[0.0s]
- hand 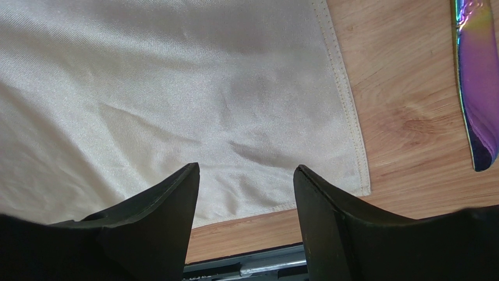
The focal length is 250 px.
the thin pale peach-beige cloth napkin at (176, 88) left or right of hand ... left
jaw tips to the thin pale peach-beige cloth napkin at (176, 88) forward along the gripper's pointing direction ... 4.9 cm
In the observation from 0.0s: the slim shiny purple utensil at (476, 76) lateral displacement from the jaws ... 12.9 cm to the right
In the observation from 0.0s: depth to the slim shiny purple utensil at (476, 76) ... 13.9 cm
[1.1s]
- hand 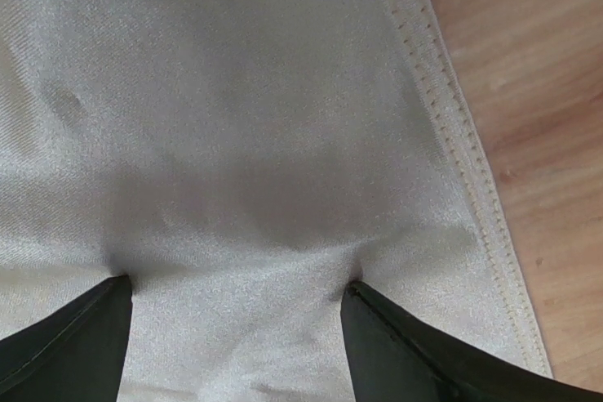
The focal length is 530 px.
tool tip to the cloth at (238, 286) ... 0.2 cm
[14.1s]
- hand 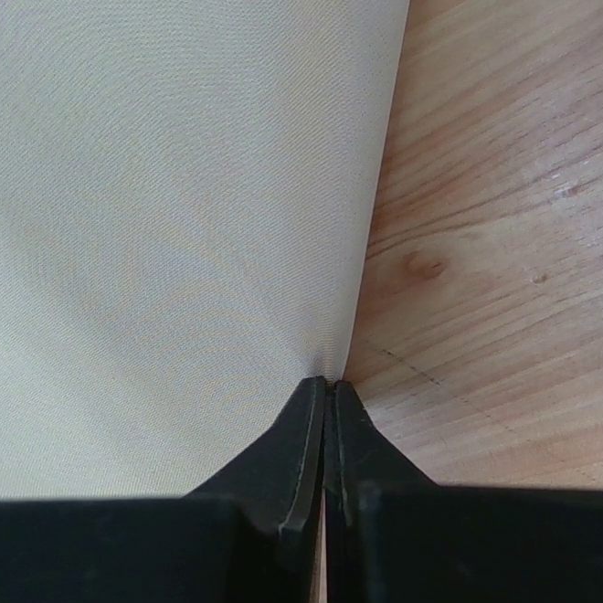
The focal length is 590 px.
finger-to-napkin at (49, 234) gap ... 7.9 cm
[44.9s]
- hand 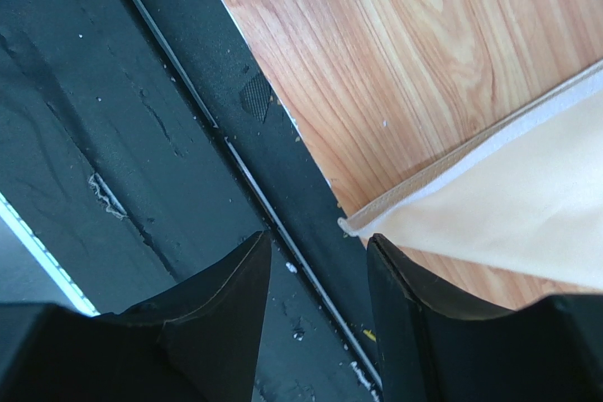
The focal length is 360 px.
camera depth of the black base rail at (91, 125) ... 18.0 cm
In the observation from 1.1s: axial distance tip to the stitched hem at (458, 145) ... 0.7 cm
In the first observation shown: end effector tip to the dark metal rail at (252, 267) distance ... 23.6 cm
